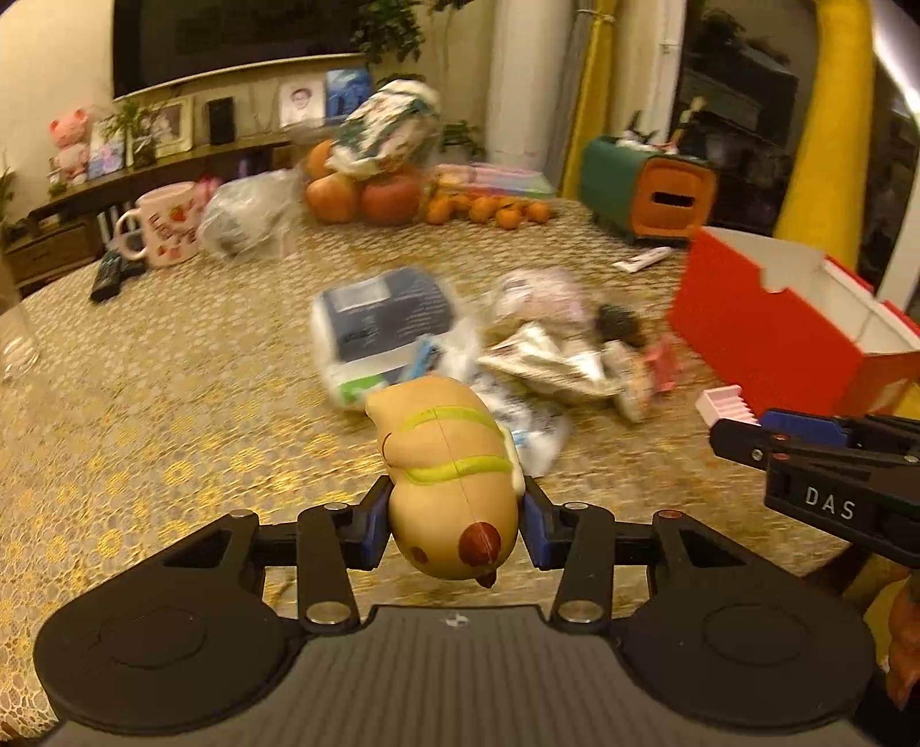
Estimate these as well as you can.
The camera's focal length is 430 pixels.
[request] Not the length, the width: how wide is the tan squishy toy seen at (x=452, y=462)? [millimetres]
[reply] 40 mm
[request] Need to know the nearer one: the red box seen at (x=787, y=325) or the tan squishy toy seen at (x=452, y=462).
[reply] the tan squishy toy
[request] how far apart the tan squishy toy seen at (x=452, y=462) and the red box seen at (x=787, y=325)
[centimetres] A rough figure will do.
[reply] 30 cm
